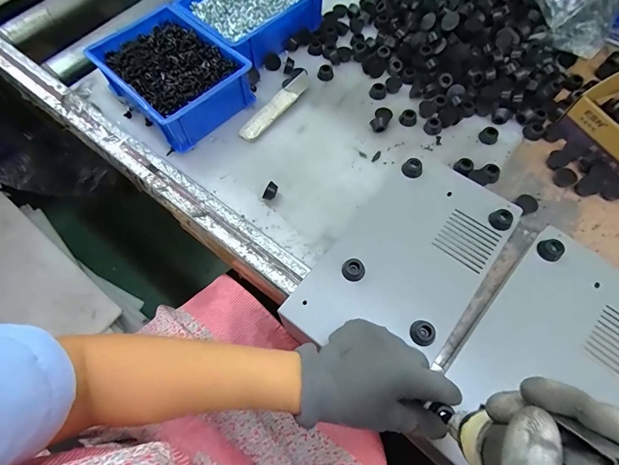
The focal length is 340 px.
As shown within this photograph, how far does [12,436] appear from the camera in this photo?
0.198 m

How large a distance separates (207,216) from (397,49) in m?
0.374

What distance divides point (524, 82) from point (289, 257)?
0.404 meters

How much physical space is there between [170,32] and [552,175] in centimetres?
56.0

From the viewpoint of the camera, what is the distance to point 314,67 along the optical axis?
0.537 meters

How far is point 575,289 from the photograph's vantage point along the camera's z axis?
0.362m

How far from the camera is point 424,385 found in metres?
0.277

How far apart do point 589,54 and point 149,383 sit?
65.2 cm

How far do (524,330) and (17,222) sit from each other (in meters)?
1.224

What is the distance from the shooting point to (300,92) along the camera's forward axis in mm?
507

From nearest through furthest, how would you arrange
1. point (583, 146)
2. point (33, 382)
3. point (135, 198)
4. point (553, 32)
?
point (33, 382)
point (583, 146)
point (553, 32)
point (135, 198)

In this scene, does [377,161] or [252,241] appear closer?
[252,241]

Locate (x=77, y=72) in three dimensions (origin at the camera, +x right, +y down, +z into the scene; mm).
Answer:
(-394, -272, 584)

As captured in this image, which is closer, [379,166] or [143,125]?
[379,166]

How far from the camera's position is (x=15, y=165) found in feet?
3.422

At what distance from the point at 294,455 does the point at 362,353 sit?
0.225 m

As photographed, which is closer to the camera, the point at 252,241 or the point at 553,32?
the point at 252,241

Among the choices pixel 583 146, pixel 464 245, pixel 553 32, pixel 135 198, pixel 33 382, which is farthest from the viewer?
pixel 135 198

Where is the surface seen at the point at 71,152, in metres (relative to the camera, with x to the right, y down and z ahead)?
(-0.750, -0.252, 1.083)

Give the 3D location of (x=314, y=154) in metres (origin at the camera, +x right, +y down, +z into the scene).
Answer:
(0.006, -0.106, 0.465)

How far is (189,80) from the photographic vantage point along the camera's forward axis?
45.9cm

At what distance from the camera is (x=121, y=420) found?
0.907ft

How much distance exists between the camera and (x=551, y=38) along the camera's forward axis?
497mm
